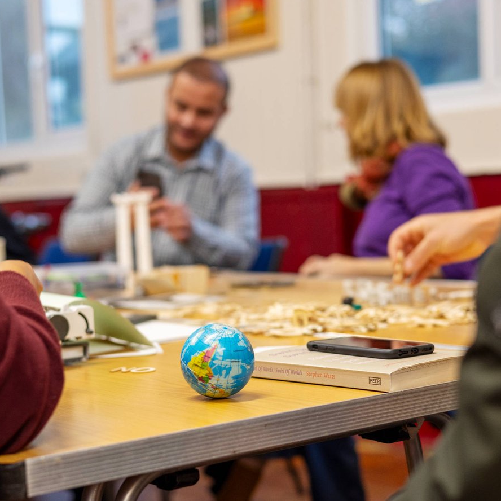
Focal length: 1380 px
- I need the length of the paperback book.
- 20 cm
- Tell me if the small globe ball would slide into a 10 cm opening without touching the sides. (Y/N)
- Y
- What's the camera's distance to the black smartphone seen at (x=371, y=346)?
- 142 cm
